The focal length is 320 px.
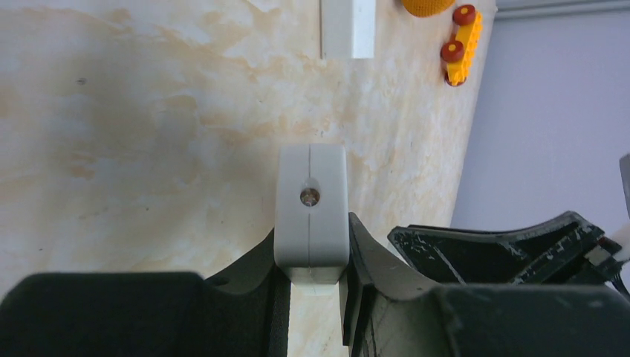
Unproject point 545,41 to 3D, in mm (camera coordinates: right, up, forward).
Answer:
(500, 304, 703)

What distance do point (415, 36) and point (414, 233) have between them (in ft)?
0.713

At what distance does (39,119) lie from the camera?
95mm

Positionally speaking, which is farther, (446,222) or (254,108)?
(446,222)

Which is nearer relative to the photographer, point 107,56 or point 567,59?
point 107,56

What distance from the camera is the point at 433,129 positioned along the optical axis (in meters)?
0.453

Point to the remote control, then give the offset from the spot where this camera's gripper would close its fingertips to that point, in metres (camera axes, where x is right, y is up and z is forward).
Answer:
(310,178), offset (-0.003, 0.019, -0.053)

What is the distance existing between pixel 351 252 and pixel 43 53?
0.359 feet

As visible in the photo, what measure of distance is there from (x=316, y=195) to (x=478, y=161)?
0.738 metres

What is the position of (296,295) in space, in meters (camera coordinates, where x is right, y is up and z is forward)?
(-0.017, -0.084, 0.231)

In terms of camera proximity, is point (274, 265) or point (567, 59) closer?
point (274, 265)

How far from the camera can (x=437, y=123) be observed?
0.467 meters

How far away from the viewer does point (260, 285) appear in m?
0.068

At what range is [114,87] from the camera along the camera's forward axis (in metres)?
0.110

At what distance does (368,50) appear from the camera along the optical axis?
8.07 inches

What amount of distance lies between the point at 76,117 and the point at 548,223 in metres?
0.230

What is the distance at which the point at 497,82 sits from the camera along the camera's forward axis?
74.1cm

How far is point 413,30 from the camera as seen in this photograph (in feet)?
1.077
